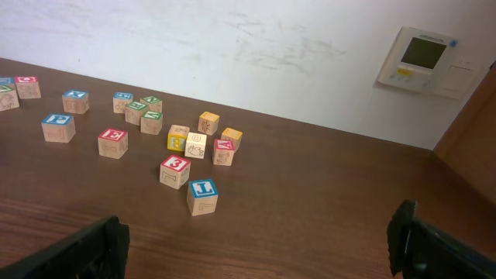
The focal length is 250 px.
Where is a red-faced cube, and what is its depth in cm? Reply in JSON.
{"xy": [176, 166], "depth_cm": 33.2}
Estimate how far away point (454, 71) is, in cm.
57.6
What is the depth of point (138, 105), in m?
0.45
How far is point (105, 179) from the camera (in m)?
0.33
